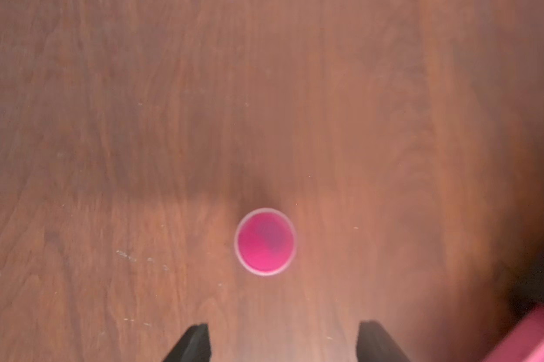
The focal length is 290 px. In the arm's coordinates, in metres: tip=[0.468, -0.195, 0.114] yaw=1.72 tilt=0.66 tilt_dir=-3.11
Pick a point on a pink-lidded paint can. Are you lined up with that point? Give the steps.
Pink-lidded paint can: at (265, 242)
Spot straight below the gripper: (274, 274)
Offset right in the picture ~ -0.006 m
Offset up in the picture ~ 0.021 m
Picture right, in the arm's axes = (cos(yaw), sin(yaw)) = (cos(1.72), sin(1.72)) = (-0.149, 0.989)
Picture up, in the arm's axes = (-sin(yaw), cos(yaw)) = (-0.989, -0.149)
Move = offset right * picture right + offset up * picture up = -0.006 * (-0.149, 0.989) + 0.021 * (-0.989, -0.149) = (-0.020, -0.009) m
Goal = tip + move = (0.468, -0.195) + (-0.020, -0.009) = (0.448, -0.204) m
Length of the move = sqrt((-0.020)**2 + (-0.009)**2) = 0.022 m
Lined up (within 0.02 m)? 0.022 >= 0.02, so no
